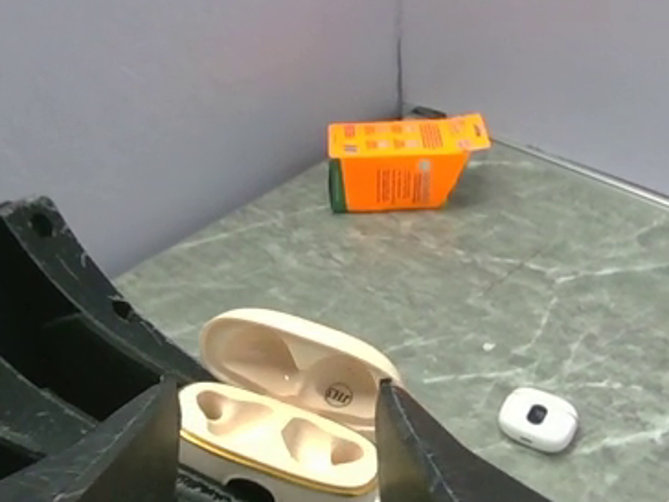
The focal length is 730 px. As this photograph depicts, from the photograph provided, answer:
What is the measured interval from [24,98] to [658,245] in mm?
597

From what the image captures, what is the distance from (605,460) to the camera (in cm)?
51.6

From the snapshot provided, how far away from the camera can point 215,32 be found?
736 mm

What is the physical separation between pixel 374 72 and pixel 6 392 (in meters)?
0.827

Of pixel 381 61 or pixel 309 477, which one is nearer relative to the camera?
pixel 309 477

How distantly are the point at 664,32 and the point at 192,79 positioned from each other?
1.504 ft

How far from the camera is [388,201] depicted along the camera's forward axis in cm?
77.3

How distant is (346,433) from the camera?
0.171m

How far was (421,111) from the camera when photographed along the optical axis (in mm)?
985

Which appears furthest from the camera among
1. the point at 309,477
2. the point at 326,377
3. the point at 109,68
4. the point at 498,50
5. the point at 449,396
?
the point at 498,50

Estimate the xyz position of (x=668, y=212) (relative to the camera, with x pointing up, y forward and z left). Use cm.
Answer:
(3.8, 75.4, -33.8)

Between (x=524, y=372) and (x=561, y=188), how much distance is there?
0.281m

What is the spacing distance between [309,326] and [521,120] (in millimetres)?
759

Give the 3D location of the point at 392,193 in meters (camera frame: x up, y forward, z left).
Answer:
(0.058, 0.766, -0.060)

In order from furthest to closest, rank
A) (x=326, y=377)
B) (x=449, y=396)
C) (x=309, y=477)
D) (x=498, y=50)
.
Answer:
(x=498, y=50) > (x=449, y=396) > (x=326, y=377) > (x=309, y=477)

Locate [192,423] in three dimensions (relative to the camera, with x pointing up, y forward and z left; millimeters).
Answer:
(-40, 166, 33)

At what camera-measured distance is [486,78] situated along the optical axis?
88.7 cm

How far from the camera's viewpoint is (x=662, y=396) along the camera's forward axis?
561mm

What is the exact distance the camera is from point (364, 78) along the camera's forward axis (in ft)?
3.038

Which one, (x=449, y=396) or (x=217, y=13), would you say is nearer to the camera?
(x=449, y=396)

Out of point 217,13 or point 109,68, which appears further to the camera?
point 217,13

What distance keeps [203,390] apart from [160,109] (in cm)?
58.9

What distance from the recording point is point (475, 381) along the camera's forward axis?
0.583 metres
